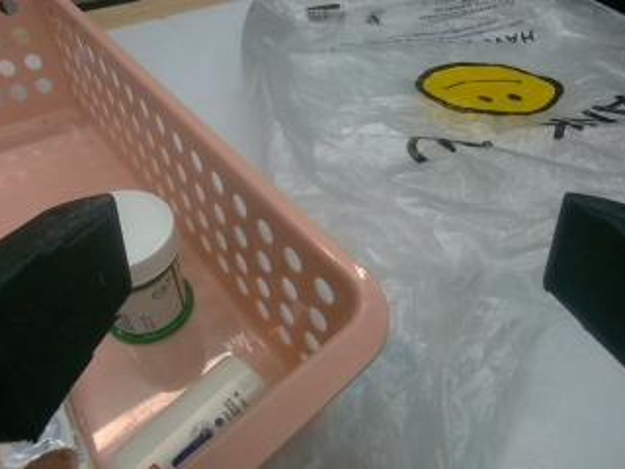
> distance from camera to the point at (71, 141), in cm?
27
> What is the depth value of the point at (592, 378), in cm?
19
> I'm trying to figure out how much farther back the point at (249, 106) is than the point at (592, 260). Any idea, in cm?
24
> How far away does the point at (268, 294) sit from the point where this was shot, in cm?
16
> How far is the point at (71, 141) from the point at (592, 378), in cm?
32
> Could you work out the distance between the point at (268, 294) and the point at (249, 106), in cm?
19
